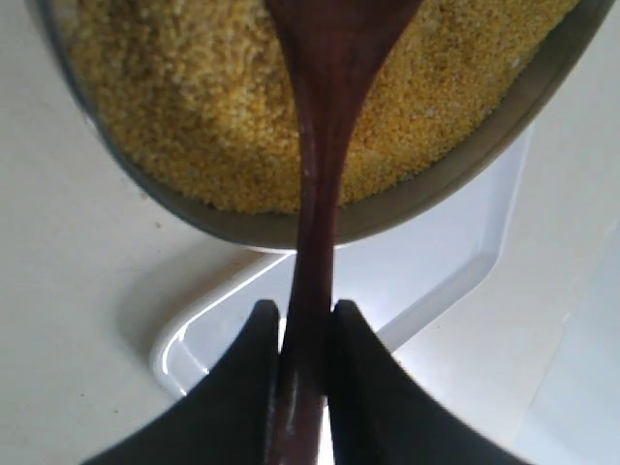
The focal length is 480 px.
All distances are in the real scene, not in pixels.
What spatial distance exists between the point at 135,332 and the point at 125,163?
0.143 meters

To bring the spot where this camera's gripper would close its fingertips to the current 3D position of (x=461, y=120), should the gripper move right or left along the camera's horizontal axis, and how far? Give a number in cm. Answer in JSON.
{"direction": "right", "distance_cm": 4.8}

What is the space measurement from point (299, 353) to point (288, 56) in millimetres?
63

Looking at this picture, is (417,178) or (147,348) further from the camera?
(147,348)

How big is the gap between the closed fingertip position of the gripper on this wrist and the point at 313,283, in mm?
24

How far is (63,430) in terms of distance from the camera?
0.712 feet

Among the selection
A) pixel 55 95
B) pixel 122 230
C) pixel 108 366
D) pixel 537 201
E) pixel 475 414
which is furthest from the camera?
pixel 475 414

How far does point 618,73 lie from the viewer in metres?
0.362

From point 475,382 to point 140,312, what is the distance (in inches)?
23.38

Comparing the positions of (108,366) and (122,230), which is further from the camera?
(108,366)

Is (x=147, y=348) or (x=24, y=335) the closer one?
(x=24, y=335)

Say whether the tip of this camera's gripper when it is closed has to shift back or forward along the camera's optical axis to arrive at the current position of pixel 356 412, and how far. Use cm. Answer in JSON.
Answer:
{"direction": "back", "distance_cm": 4.1}

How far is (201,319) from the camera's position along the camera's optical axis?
0.230 metres

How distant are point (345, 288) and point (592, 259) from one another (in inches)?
20.77

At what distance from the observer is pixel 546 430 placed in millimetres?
1108

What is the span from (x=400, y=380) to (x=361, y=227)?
2.40 inches

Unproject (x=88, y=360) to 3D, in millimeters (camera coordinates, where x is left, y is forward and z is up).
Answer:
(92, 202, -62)

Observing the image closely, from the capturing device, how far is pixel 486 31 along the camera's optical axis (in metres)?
0.135

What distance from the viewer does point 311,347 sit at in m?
0.103

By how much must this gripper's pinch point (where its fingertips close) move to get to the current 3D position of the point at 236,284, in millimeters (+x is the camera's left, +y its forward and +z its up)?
(34, 105, -2)

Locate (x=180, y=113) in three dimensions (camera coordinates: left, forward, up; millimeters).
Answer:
(25, 94, 19)

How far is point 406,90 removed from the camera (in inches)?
5.28

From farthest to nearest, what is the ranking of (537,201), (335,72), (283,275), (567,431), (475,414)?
(567,431) > (475,414) > (537,201) > (283,275) > (335,72)

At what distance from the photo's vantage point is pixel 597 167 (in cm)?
45.6

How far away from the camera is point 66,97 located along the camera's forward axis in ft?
0.452

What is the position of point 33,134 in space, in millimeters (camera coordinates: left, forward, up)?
(79, 138, 22)

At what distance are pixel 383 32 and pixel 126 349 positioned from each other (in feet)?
0.576
